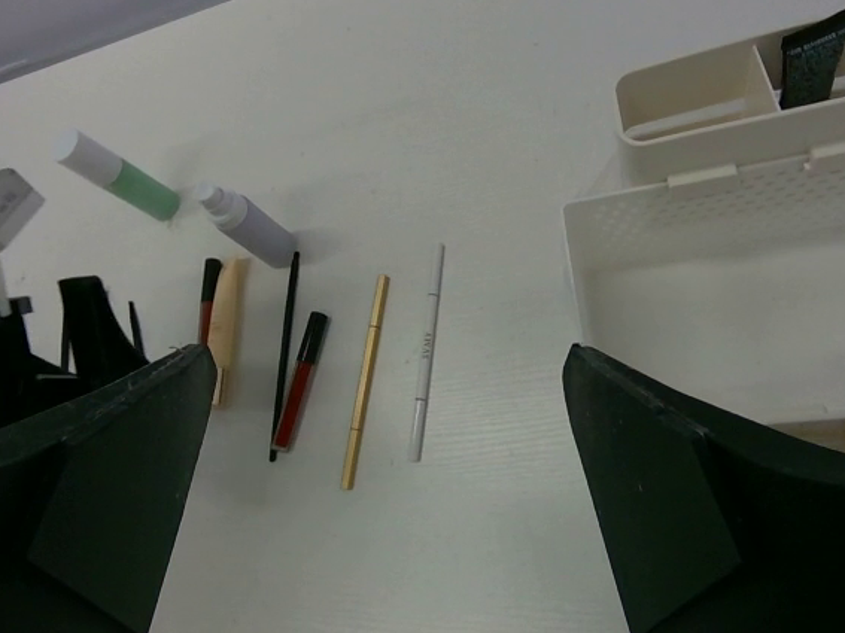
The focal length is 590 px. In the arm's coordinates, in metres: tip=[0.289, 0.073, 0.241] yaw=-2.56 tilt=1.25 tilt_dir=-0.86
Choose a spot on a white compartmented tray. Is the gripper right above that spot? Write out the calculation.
White compartmented tray: at (689, 262)
Spot straight below the gripper: (538, 440)
Offset right in the picture ≈ 0.102 m
Offset up in the picture ≈ 0.102 m
Picture right, in the arm's axes = (cos(yaw), sin(yaw)) = (cos(-2.56), sin(-2.56)) = (-0.836, -0.549)
Picture up, in the arm's axes = (-sin(yaw), cos(yaw)) = (0.549, -0.836)
Move = offset right × picture right + offset up × picture up = 0.102 × (-0.836, -0.549) + 0.102 × (0.549, -0.836) = (-0.029, -0.141) m
Target = tip + move = (0.289, 0.073) + (-0.029, -0.141) = (0.260, -0.068) m
Distance to move = √((-0.029)² + (-0.141)²) = 0.144 m
Lined up (within 0.02 m)? 0.144 ≥ 0.02, so no
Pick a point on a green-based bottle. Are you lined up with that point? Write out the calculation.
Green-based bottle: at (122, 176)
Spot straight below the gripper: (538, 440)
Offset right in the picture ≈ -0.309 m
Offset up in the picture ≈ 0.220 m
Picture right, in the arm's axes = (cos(yaw), sin(yaw)) = (cos(-2.56), sin(-2.56)) = (-0.836, -0.549)
Picture up, in the arm's axes = (-sin(yaw), cos(yaw)) = (0.549, -0.836)
Move = offset right × picture right + offset up × picture up = -0.309 × (-0.836, -0.549) + 0.220 × (0.549, -0.836) = (0.379, -0.014) m
Target = tip + move = (0.289, 0.073) + (0.379, -0.014) = (0.668, 0.059) m
Distance to move = √(0.379² + (-0.014)²) = 0.379 m
Lined up (within 0.02 m)? 0.379 ≥ 0.02, so no
